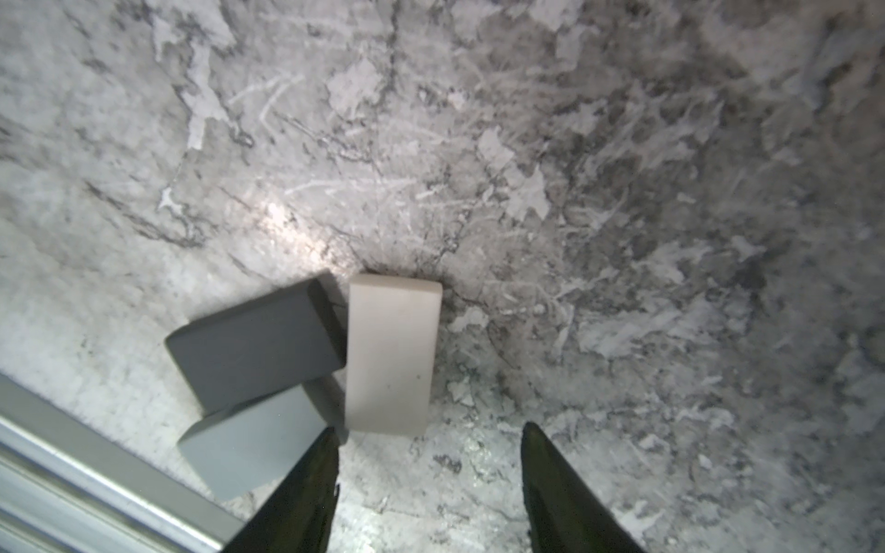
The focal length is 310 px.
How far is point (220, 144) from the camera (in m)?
0.082
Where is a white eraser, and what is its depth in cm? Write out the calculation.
Position in the image: (394, 306)
Opposite edges: (382, 433), (397, 276)
Apparent size = sqrt((397 - 382)^2 + (433 - 276)^2) = 158 px
Physical size: about 4.6 cm
Depth = focal length * physical size / apparent size = 310 * 4.6 / 158 = 9.0 cm
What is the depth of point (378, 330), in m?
0.087
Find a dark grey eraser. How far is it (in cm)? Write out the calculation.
Position in the image: (274, 342)
Opposite edges: (184, 376), (337, 319)
Apparent size = sqrt((337 - 184)^2 + (376 - 319)^2) = 163 px
Physical size: about 4.7 cm
Depth = focal length * physical size / apparent size = 310 * 4.7 / 163 = 8.9 cm
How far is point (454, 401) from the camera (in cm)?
10.3
